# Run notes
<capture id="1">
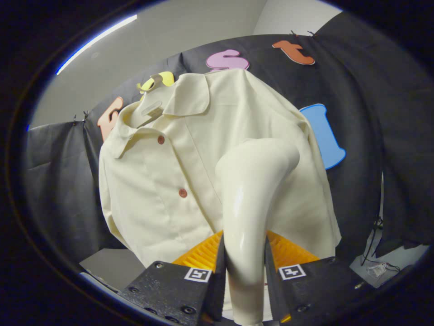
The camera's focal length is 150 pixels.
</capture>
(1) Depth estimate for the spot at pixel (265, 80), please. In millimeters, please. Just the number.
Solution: 557
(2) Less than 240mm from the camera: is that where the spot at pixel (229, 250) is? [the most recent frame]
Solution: yes
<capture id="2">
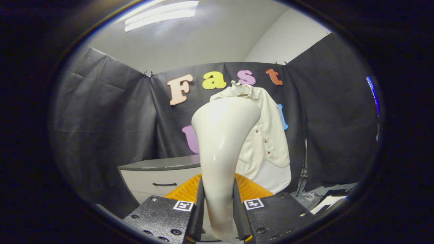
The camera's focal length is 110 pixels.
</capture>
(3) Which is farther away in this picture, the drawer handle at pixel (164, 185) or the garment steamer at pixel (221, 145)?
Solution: drawer handle
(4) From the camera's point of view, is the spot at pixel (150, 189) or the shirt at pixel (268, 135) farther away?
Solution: shirt at pixel (268, 135)
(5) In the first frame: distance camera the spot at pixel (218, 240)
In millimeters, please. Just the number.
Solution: 115
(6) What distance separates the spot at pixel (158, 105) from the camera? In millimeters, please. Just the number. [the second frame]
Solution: 838
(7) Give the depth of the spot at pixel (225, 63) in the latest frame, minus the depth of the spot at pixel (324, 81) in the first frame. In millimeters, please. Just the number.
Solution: 538
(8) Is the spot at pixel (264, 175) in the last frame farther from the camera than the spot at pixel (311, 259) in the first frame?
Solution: yes
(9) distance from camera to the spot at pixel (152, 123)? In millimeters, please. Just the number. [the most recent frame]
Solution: 766
